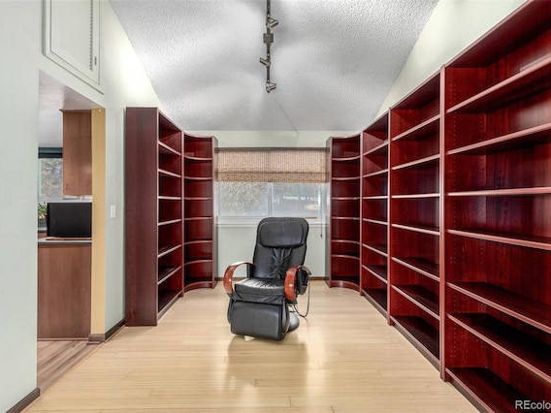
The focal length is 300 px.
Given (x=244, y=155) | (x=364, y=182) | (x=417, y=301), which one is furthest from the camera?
(x=244, y=155)

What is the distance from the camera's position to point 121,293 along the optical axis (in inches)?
113

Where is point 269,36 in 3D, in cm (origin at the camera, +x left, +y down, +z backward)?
(6, -164, -294)

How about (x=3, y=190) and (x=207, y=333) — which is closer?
(x=3, y=190)

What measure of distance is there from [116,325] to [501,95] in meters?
3.40

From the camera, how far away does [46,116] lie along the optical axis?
3905 millimetres

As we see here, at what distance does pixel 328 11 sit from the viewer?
3.01 meters

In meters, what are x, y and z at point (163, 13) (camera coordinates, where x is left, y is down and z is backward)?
(1.10, -1.89, -2.95)

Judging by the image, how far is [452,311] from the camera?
2.09 metres

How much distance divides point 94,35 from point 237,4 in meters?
1.31

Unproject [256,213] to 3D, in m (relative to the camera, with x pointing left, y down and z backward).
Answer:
(0.30, 0.12, -4.79)

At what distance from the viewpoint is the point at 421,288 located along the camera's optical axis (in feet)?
9.51

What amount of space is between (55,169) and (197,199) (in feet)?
9.74

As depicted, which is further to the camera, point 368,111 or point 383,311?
point 368,111

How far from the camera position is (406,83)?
3616mm

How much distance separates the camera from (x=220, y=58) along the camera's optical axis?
11.4ft

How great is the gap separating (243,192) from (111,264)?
8.02 ft

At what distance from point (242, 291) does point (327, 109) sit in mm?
2806

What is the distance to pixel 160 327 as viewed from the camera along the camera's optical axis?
2.89 metres

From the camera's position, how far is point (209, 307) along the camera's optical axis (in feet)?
11.3

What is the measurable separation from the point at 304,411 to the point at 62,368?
5.75ft

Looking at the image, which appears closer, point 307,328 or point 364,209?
point 307,328

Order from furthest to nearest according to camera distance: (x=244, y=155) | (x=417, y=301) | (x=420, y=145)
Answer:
(x=244, y=155) > (x=420, y=145) > (x=417, y=301)
